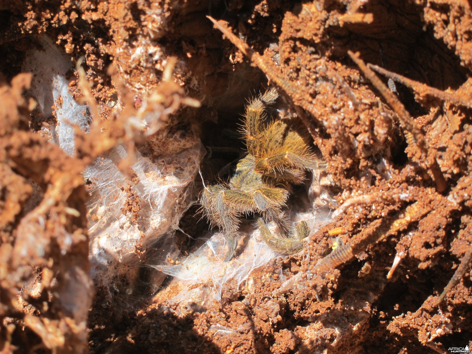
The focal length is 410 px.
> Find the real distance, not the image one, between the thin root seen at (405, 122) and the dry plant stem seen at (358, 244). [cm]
5cm
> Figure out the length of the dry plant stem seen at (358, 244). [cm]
7cm
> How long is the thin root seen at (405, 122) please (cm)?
6cm
